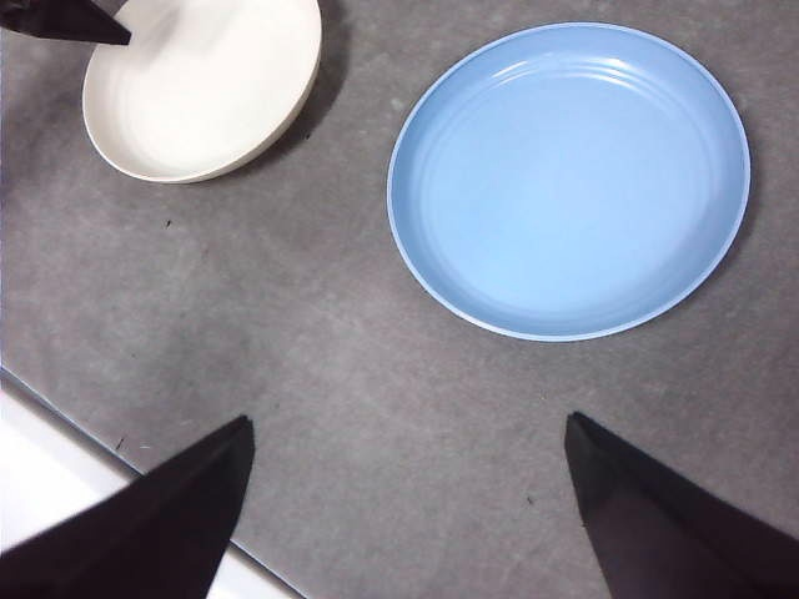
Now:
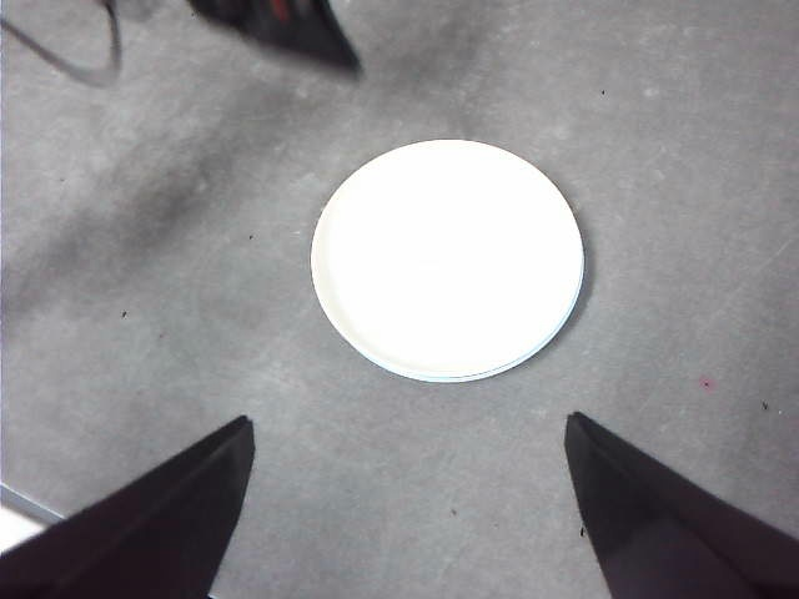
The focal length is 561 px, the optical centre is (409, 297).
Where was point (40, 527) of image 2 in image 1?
[80, 451]
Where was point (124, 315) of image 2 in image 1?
[168, 224]
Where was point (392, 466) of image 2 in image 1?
[458, 434]
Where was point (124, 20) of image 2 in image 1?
out of view
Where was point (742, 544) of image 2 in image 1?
on the gripper
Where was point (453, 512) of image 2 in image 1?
[529, 500]
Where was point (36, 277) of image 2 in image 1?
[81, 175]
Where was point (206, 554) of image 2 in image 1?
on the gripper
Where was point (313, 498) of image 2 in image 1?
[364, 459]
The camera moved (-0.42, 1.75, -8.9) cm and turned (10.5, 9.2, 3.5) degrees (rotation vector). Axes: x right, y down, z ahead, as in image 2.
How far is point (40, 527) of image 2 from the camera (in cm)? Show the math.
Same point in image 1: (80, 451)
Lens distortion: small
Without the rotation = (80, 451) rotated by (-10.5, -9.2, -3.5) degrees = (-74, 625)
Disparity in x = -74 - 40 = -114 px
Pixels from centre = -74 - 409 = -483 px
Depth = (focal length × move right - pixels from centre × move ahead) / disparity = (561 × (-0.42) - (-483) × (-8.9)) / (-114) = (-235.62 - 4298.7) / (-114) = -4534.32 / (-114) = 39.8 cm
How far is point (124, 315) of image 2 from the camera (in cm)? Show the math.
Same point in image 1: (168, 224)
Lens distortion: small
Without the rotation = (168, 224) rotated by (-10.5, -9.2, -3.5) degrees = (53, 345)
Disparity in x = 53 - 124 = -71 px
Pixels from centre = 53 - 409 = -356 px
Depth = (focal length × move right - pixels from centre × move ahead) / disparity = (561 × (-0.42) - (-356) × (-8.9)) / (-71) = (-235.62 - 3168.4) / (-71) = -3404.02 / (-71) = 47.9 cm
